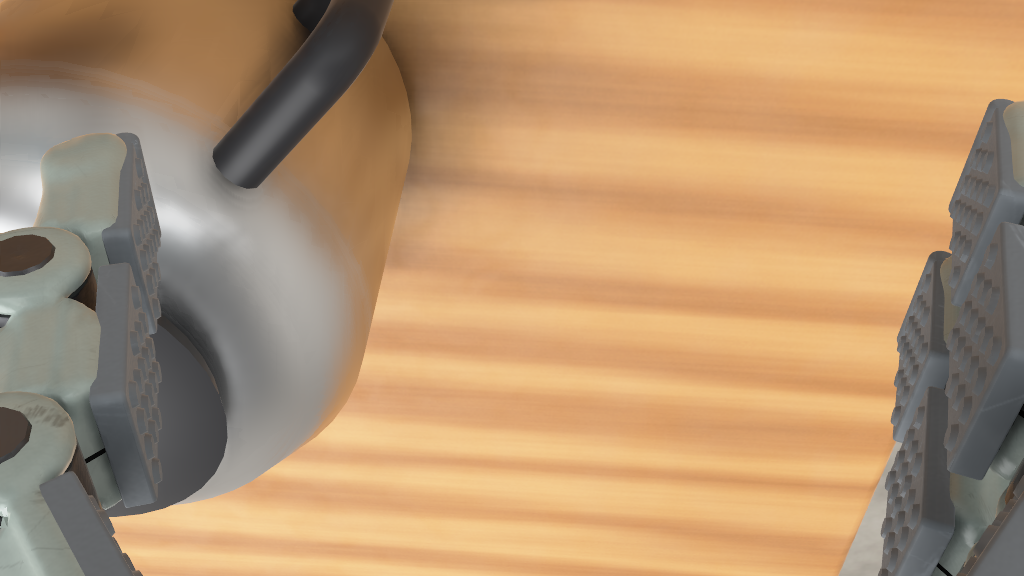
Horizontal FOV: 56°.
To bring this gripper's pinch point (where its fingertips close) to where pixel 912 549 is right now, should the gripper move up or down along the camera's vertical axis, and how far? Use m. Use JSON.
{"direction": "down", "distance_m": 0.042}

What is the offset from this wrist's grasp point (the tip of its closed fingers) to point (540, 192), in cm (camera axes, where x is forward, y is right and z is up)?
(30.2, 0.8, 3.2)

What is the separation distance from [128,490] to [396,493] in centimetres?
49.2

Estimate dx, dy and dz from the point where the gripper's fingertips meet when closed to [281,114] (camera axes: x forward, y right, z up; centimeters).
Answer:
(10.5, -6.5, 3.3)

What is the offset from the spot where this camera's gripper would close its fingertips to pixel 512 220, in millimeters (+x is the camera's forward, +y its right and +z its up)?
(312, -5, 20)

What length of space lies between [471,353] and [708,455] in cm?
15.5

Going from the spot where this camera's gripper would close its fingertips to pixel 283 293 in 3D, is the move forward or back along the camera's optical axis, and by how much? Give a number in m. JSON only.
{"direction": "forward", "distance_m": 0.135}

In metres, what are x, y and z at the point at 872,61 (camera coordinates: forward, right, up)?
(0.400, 0.151, 0.095)

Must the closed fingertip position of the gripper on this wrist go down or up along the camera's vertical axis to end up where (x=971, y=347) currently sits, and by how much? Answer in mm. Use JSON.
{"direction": "down", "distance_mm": 19}

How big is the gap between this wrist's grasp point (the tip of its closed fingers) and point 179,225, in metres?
0.151

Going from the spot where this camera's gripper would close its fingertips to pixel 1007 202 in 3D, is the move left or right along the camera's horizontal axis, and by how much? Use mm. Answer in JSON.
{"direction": "right", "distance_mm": 54}

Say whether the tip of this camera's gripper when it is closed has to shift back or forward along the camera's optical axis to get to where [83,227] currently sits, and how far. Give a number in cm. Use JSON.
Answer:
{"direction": "back", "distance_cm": 2.5}

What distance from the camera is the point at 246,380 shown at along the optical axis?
288 millimetres

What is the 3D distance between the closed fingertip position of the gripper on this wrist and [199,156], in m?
0.154

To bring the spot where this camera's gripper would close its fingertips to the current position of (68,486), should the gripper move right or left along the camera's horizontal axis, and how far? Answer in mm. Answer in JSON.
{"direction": "left", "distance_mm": 46}

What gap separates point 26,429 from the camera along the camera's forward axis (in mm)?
93

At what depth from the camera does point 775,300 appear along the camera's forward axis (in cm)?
48.2

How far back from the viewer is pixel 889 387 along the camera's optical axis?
1.695 ft

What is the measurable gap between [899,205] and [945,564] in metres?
0.363

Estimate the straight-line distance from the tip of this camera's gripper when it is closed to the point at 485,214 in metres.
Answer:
0.312
